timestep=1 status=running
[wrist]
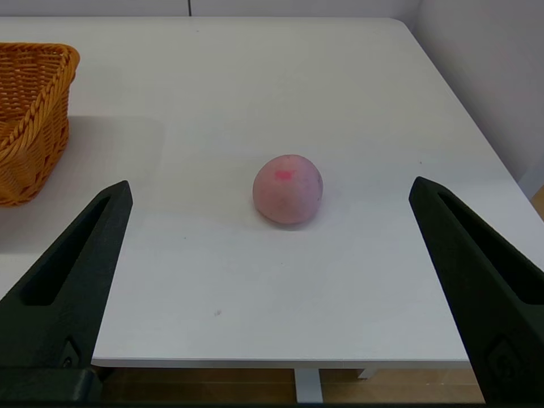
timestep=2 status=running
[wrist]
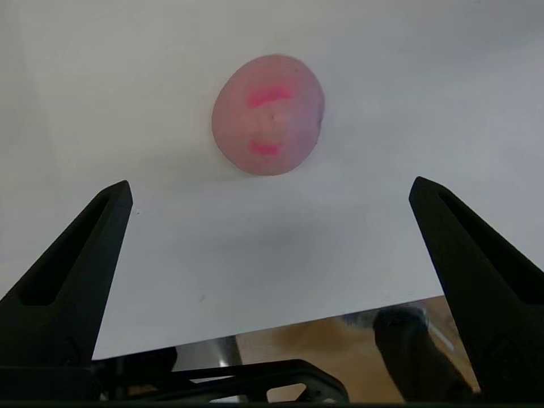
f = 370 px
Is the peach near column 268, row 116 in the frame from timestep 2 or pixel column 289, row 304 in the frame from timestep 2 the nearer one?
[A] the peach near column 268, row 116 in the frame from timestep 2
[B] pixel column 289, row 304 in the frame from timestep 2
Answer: A
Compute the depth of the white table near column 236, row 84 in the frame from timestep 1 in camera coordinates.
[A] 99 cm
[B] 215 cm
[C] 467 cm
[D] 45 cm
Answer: D
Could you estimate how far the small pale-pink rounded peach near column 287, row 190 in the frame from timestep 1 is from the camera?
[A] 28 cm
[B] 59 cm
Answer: A
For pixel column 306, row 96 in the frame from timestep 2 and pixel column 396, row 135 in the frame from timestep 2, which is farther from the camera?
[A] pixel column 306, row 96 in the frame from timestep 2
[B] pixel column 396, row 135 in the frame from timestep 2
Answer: B
